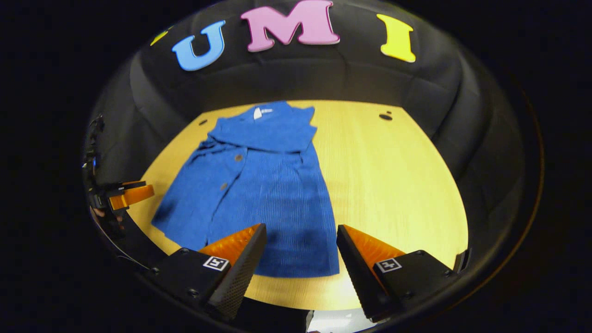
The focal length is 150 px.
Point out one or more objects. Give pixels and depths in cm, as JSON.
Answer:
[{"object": "blue buttoned garment", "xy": [259, 185], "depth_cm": 28.6}, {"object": "wooden table", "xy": [393, 185], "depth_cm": 26.3}]

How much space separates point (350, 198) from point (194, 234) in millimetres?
313

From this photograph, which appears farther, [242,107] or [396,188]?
[242,107]

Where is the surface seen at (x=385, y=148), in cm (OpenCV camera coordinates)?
(24.1, -6.8, 34.9)

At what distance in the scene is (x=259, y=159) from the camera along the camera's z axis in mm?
341

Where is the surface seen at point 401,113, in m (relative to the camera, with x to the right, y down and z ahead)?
(0.482, -0.300, 0.508)

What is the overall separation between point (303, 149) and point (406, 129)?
41.7 cm

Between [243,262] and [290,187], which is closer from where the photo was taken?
[243,262]

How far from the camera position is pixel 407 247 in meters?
0.165

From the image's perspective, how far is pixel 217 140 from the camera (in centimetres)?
39.1

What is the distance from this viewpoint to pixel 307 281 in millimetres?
157

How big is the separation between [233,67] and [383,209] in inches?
30.50

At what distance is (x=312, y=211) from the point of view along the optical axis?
23.7 cm

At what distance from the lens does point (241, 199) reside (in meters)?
0.264

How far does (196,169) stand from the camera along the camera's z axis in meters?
0.337

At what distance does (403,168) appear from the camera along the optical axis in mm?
292

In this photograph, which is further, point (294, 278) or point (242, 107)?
point (242, 107)

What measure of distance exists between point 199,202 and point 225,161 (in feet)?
0.457
